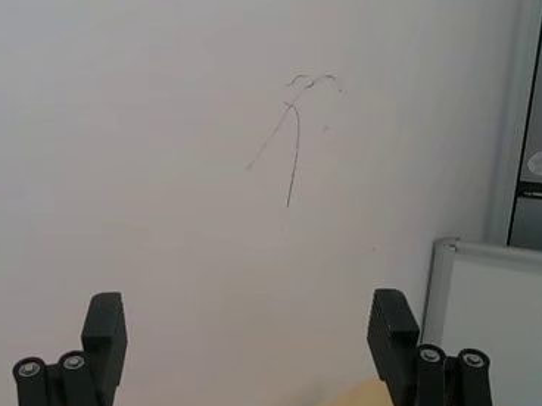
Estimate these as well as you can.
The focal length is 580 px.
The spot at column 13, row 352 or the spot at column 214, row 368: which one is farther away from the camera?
spot at column 214, row 368
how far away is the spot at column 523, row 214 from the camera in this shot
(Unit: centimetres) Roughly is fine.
125
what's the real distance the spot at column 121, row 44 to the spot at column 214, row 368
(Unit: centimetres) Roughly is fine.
32
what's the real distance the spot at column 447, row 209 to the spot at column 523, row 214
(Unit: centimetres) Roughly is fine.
33
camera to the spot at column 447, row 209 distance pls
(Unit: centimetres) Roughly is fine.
102
